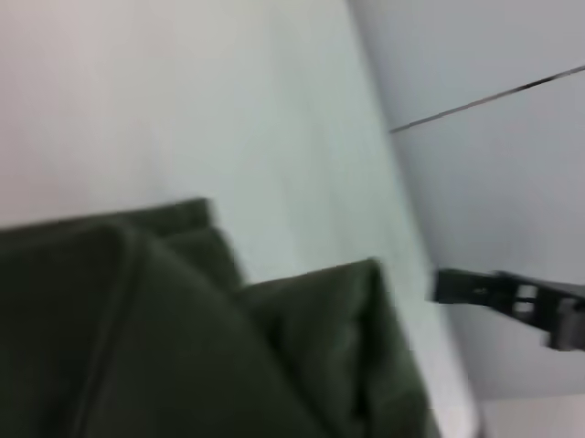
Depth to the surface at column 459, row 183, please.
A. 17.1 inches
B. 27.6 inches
B
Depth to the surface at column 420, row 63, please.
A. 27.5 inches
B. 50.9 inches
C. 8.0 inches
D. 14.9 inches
A
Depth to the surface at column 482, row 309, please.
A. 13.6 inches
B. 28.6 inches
B
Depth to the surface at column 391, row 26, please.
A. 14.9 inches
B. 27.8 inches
B
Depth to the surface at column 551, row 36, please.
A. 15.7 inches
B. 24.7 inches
B
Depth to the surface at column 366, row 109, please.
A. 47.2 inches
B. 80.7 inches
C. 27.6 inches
C
